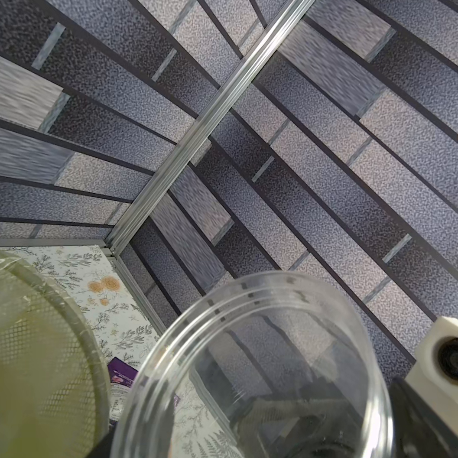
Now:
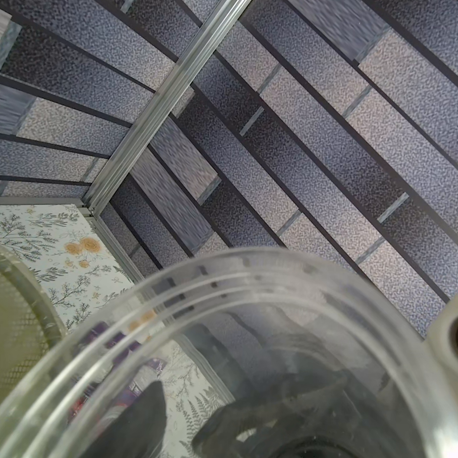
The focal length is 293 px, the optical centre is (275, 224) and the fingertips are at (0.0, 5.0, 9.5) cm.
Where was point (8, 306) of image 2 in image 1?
[58, 335]
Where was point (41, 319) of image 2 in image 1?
[85, 347]
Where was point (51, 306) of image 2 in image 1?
[93, 336]
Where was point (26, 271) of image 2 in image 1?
[74, 306]
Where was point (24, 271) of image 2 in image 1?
[72, 306]
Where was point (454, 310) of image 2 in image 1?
[435, 334]
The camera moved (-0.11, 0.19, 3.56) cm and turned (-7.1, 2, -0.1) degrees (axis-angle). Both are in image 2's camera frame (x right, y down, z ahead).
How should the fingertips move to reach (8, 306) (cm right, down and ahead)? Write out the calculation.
Match in image 1: (58, 335)
Lens distortion: small
With the camera's turn undone = (58, 335) rotated by (7.1, -2, 0.1) degrees = (50, 297)
Shift in x = 50 - 8 = 42 px
Pixels from centre = 50 - 275 = -225 px
Depth = (focal length * move right - pixels from centre * move ahead) / shift = (293 * (-0.11) - (-225) * 3.56) / 42 = (-32.23 - (-801)) / 42 = 768.77 / 42 = 18.3 cm
Right of the camera: about -16.8 cm
Down from the camera: about 4.8 cm
From the fingertips = (right, down, depth) - fingertips = (-16.8, 4.8, 18.3) - (0.0, 5.0, 9.5) = (-16.8, -0.2, 8.8) cm
Would closing now pinch that exact spot? no
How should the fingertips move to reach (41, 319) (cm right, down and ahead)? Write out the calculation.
Match in image 1: (85, 347)
Lens distortion: small
With the camera's turn undone = (85, 347) rotated by (7.1, -2, 0.1) degrees = (79, 308)
Shift in x = 79 - 41 = 38 px
Pixels from centre = 79 - 275 = -196 px
Depth = (focal length * move right - pixels from centre * move ahead) / shift = (293 * (-0.11) - (-196) * 3.56) / 38 = (-32.23 - (-697.76)) / 38 = 665.53 / 38 = 17.5 cm
Right of the camera: about -14.0 cm
Down from the camera: about 5.3 cm
From the fingertips = (right, down, depth) - fingertips = (-14.0, 5.3, 17.5) - (0.0, 5.0, 9.5) = (-14.0, 0.3, 8.0) cm
Would closing now pinch that exact spot? no
